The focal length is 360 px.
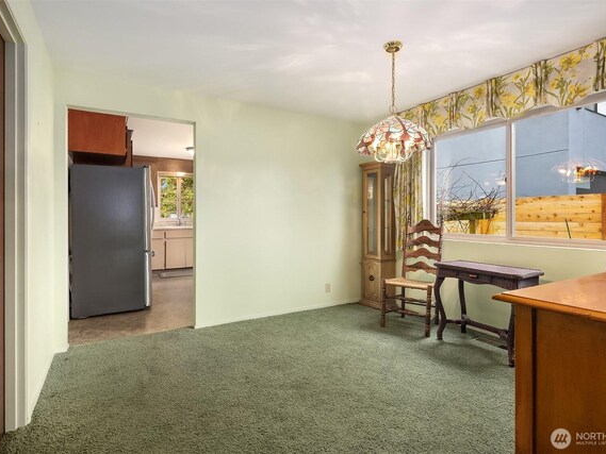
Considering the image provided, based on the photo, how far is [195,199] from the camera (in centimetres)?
371

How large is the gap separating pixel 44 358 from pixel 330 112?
360 cm

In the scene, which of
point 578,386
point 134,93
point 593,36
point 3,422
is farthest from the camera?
point 134,93

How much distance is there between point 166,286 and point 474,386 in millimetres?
4963

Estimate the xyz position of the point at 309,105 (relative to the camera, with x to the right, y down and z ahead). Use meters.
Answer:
(0.07, -1.37, 4.07)

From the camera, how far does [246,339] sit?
3349 mm

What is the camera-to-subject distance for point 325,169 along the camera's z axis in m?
4.54

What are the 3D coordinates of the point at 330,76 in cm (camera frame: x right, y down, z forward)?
(25, -135, 322)

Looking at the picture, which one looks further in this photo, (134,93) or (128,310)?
(128,310)

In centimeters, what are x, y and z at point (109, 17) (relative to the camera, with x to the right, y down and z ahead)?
(-123, -133, 231)

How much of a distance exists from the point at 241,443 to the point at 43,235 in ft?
6.35

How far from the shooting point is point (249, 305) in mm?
4040

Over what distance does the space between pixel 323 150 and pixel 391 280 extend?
1813 millimetres

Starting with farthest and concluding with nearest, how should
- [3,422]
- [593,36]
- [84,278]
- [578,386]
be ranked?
[84,278]
[593,36]
[3,422]
[578,386]

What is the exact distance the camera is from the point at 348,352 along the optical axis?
9.88 ft

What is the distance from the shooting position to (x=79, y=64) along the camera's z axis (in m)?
3.02

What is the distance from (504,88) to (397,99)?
1055mm

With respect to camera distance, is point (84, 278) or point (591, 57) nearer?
point (591, 57)

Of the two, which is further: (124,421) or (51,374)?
(51,374)

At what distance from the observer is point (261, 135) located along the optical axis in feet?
13.5

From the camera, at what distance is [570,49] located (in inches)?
106

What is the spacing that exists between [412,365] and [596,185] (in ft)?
6.81

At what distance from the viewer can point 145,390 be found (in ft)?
7.83
